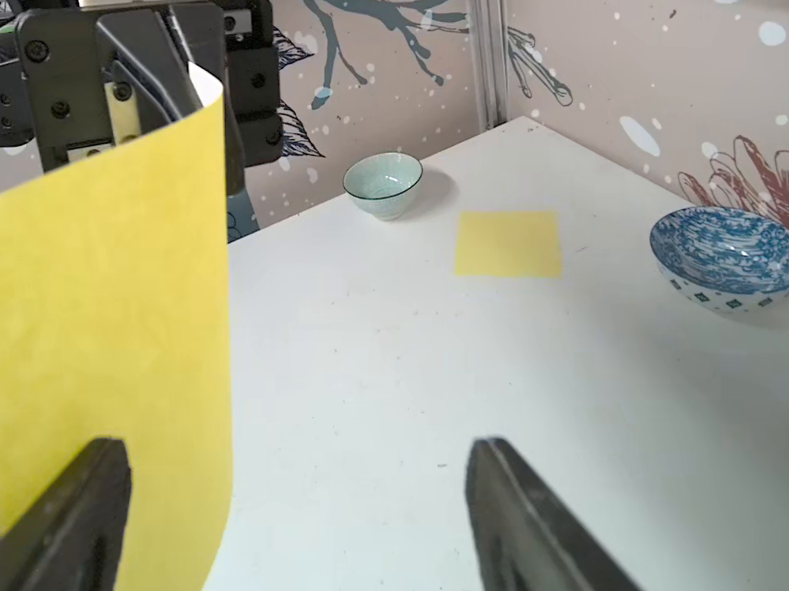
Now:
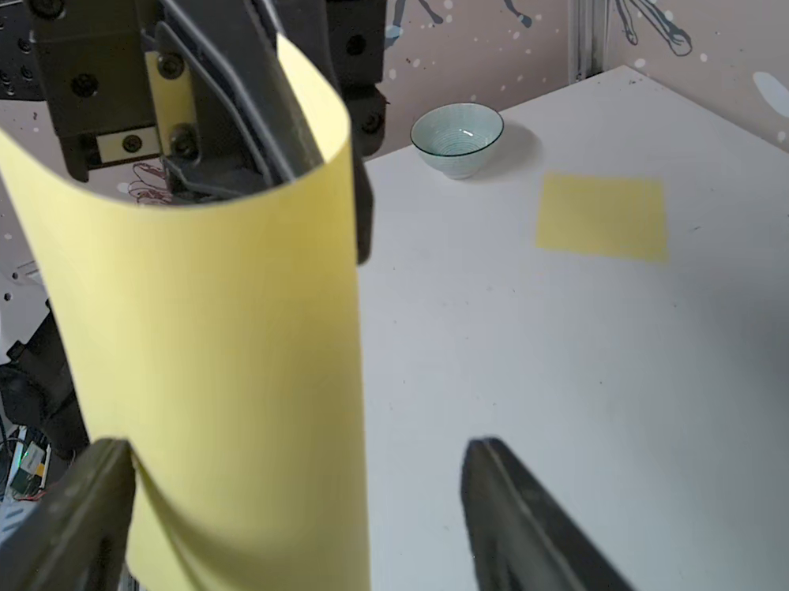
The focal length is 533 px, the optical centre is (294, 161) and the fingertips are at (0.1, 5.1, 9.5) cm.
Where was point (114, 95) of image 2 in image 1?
[82, 117]
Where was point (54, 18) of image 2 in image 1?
[41, 61]
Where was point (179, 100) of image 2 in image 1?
[129, 117]
